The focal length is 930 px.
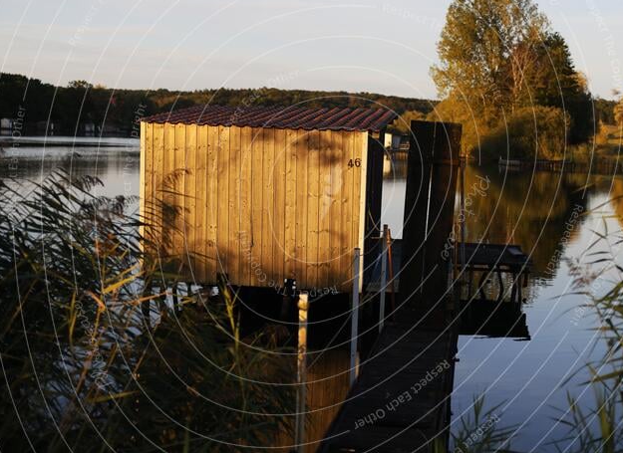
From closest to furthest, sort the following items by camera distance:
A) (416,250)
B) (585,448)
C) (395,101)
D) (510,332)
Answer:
(585,448)
(416,250)
(510,332)
(395,101)

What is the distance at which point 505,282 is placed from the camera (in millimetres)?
24551

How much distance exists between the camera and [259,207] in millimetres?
16098

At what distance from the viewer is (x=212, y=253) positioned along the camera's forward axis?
1655 centimetres

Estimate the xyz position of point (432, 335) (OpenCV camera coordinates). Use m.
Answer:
(1.52, 1.36, 11.61)

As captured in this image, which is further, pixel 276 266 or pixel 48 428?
pixel 276 266

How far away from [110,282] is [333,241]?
9.52 m

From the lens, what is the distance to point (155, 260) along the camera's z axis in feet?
22.4

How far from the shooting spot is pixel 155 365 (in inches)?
255

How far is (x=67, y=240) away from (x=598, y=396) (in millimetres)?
3718

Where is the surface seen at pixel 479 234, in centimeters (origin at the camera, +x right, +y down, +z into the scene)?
(565, 27, 3094)

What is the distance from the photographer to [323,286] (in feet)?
53.6

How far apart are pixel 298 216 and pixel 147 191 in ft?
9.15

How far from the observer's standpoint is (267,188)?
1600 centimetres

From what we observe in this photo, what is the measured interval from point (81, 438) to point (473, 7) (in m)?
47.2

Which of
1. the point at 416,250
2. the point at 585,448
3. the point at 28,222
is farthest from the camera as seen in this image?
the point at 416,250

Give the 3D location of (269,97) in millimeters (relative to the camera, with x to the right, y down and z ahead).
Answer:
(-1197, -3709, 26484)

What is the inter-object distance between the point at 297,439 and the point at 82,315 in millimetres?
2391

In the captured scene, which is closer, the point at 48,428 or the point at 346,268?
the point at 48,428

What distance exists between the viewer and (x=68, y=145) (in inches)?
2359

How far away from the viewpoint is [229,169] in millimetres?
16104

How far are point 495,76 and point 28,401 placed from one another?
45788 mm

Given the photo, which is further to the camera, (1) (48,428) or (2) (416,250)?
(2) (416,250)
